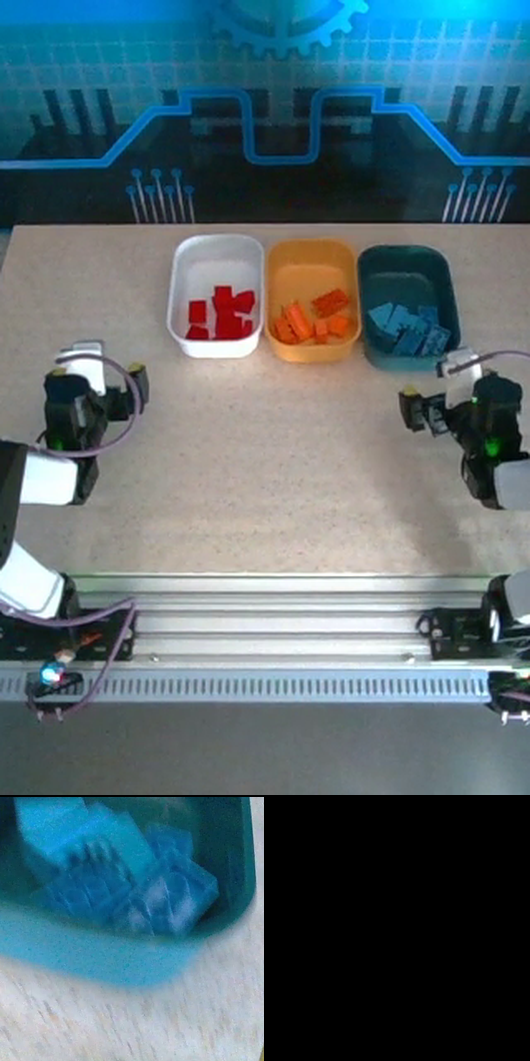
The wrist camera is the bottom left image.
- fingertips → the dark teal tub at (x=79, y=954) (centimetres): 6.0
